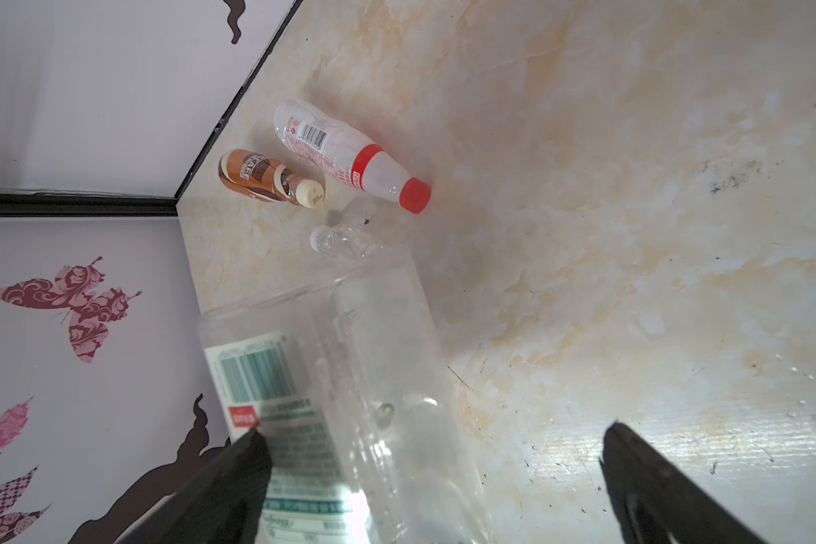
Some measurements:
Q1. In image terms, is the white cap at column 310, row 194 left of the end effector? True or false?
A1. True

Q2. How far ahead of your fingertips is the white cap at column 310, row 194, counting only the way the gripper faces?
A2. ~0.350 m

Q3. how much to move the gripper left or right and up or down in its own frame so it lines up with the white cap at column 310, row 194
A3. 0.149 m to the left, 0.049 m down

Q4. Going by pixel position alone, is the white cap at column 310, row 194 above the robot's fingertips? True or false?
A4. True

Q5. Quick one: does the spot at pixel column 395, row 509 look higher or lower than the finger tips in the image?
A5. Lower

